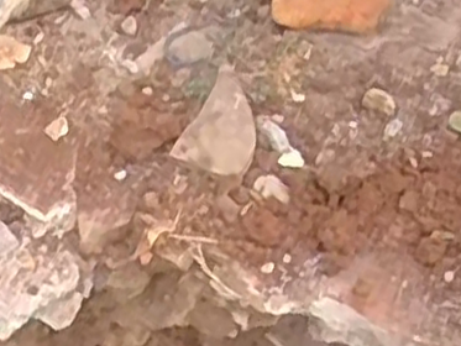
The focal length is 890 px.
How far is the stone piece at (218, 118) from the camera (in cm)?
45.0
